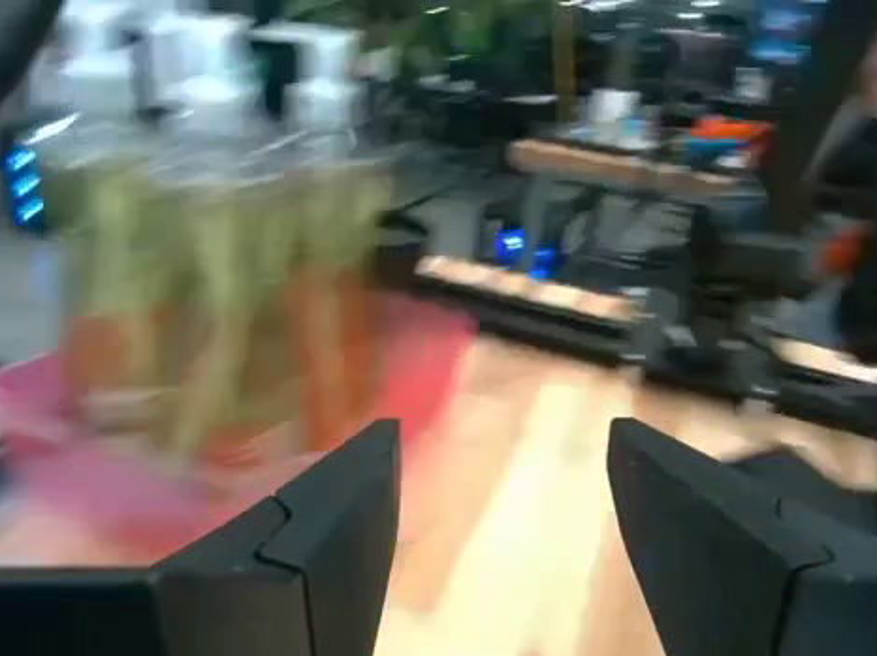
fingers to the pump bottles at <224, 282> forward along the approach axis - 6 inches
